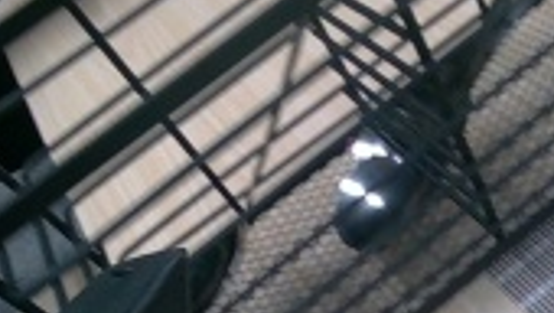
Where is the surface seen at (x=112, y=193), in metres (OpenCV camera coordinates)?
(-0.079, 0.019, 0.355)

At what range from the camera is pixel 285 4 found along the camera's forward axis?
131 mm

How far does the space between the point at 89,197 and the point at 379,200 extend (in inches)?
7.45

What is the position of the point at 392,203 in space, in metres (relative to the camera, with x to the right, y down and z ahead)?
(0.036, 0.015, 0.219)

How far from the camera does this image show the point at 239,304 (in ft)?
0.857

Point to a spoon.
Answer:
(379, 197)

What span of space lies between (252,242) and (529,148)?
4.46 inches

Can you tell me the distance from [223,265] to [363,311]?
6.3 cm

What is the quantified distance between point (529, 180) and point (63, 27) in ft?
1.208

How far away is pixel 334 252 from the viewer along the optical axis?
262mm

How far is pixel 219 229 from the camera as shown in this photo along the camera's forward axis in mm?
299

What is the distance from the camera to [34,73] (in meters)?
0.489

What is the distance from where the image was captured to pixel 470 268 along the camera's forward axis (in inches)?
7.51

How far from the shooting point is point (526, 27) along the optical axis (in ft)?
0.951

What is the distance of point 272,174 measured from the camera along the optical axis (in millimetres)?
308
